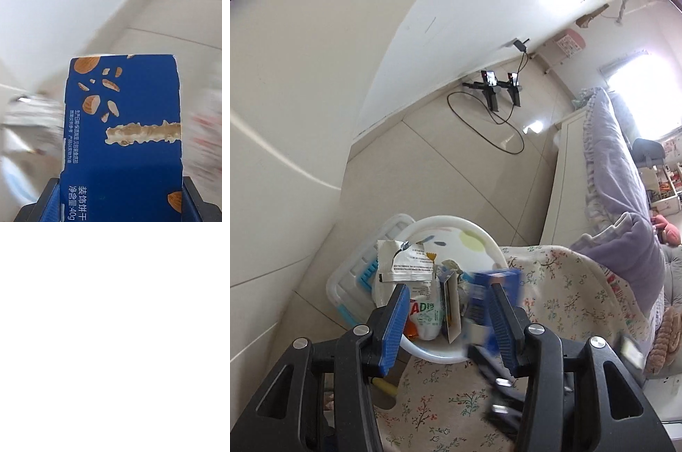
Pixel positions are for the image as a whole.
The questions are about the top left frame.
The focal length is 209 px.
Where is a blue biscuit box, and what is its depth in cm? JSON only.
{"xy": [123, 142], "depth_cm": 10.4}
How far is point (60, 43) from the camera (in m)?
0.522
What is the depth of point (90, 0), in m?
0.542
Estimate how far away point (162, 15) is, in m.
0.740
